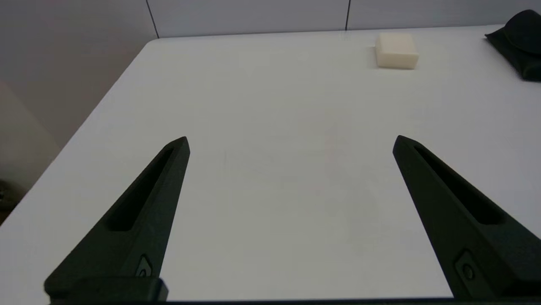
width (the cream rectangular block): 6 cm.
the cream rectangular block depth value: 44 cm.
